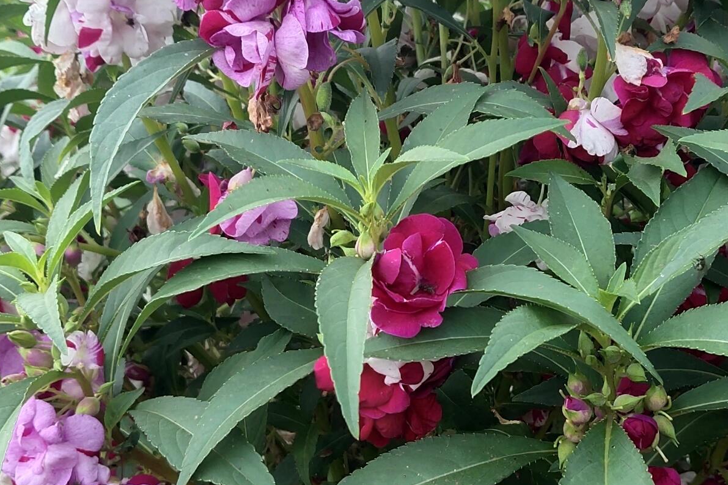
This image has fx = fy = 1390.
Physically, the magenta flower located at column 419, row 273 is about 4.8 centimetres in length.
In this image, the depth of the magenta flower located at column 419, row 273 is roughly 51.2 centimetres.
